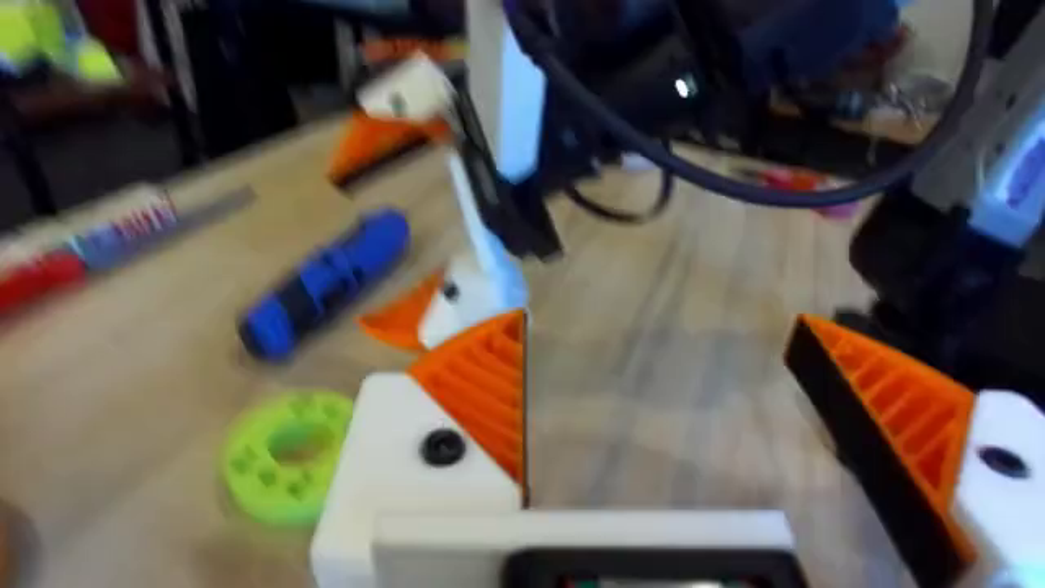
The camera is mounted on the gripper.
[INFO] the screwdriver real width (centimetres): 4.8
